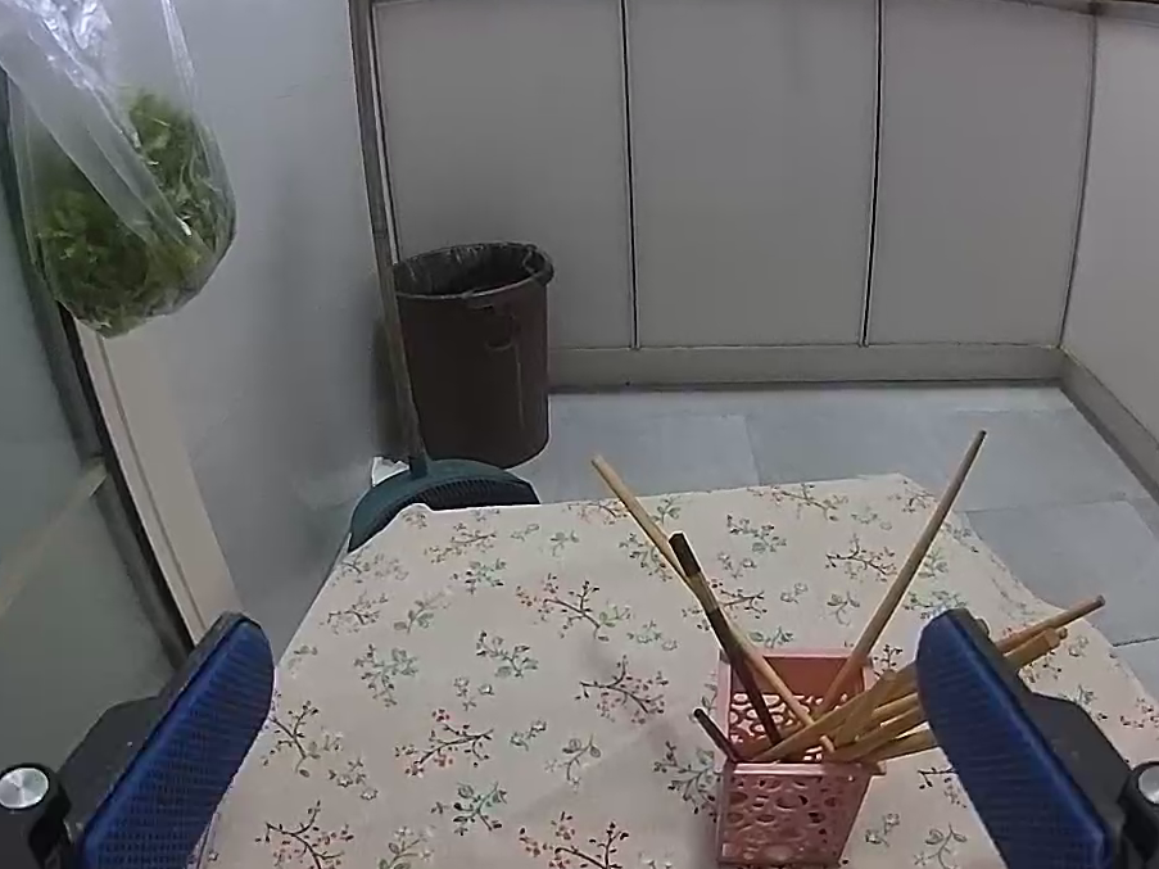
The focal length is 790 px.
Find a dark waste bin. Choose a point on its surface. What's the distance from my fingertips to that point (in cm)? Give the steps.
Where the fingertips would meet: pixel (598, 607), depth ≈ 13.1 cm
Dark waste bin: pixel (474, 306), depth ≈ 106.9 cm
Ahead = object depth - fingertip depth = 106.9 - 13.1 = 93.8 cm
Right of the fingertips ≈ -17.1 cm
Down from the fingertips ≈ -16.4 cm
Straight-line distance = sqrt(ahead^2 + right^2 + down^2) = sqrt(93.8^2 + (-17.1)^2 + (-16.4)^2) = 96.7 cm
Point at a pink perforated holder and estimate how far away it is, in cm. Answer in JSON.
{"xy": [795, 809], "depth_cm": 33.2}
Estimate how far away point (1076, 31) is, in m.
1.056
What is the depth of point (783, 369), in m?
1.394
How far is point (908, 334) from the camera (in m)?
1.349
